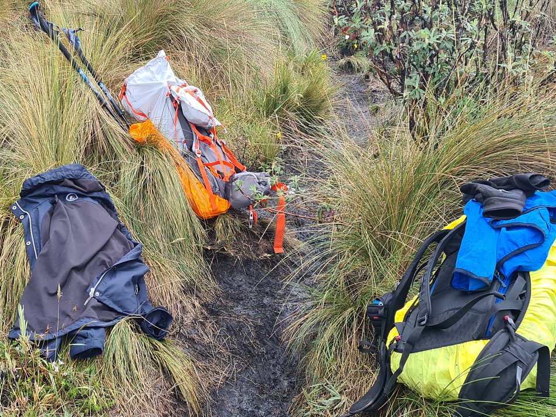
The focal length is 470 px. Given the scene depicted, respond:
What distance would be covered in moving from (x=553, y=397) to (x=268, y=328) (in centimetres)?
191

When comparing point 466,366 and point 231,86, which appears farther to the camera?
point 231,86

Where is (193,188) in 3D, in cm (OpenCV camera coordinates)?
(-66, -16, 376)

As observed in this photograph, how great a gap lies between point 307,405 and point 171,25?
3.91 metres

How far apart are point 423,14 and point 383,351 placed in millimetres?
2968

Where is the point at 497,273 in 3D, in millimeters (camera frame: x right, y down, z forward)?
(1035, 308, 2208)

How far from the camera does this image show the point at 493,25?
364 cm

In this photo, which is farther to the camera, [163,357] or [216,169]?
[216,169]

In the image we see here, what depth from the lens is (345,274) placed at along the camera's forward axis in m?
3.08

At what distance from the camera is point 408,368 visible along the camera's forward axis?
7.42 feet

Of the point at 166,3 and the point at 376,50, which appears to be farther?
the point at 166,3

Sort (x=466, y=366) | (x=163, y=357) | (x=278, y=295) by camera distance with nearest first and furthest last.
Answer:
(x=466, y=366)
(x=163, y=357)
(x=278, y=295)

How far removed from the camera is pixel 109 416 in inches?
99.0

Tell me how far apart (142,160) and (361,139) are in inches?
70.6

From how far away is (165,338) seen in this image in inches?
119

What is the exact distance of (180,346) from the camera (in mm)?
3154

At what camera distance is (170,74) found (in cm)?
402

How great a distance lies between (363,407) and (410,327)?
0.49 meters

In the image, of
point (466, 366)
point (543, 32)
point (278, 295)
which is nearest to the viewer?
point (466, 366)

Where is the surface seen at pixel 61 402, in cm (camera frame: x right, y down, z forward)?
(-108, 96, 241)

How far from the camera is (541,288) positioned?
83.3 inches

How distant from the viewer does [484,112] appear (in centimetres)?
308

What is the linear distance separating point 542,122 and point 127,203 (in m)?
2.87
